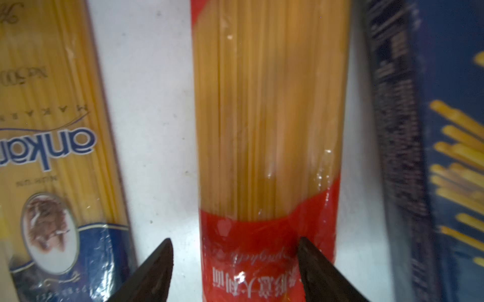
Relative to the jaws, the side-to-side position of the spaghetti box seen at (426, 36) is 0.07 meters to the right.
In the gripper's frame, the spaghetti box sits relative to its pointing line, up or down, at 0.09 meters up.
